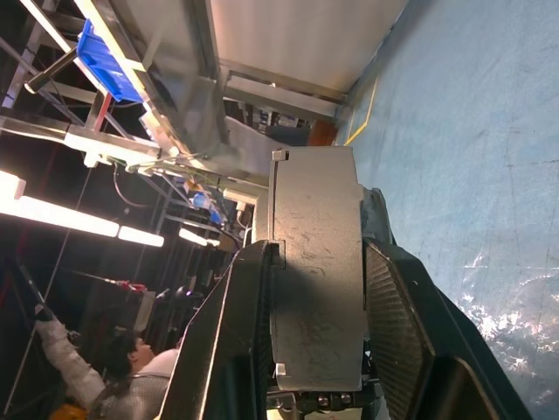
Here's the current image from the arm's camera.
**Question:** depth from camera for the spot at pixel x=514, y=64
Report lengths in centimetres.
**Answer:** 27 cm

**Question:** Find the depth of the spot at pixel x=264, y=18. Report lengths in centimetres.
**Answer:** 76 cm

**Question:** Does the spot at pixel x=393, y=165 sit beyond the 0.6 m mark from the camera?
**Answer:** no

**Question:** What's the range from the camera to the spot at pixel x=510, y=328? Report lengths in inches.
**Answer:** 8 in

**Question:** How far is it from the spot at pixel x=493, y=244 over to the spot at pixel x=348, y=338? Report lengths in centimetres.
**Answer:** 19 cm

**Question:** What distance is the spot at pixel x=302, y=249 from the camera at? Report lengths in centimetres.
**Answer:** 9 cm

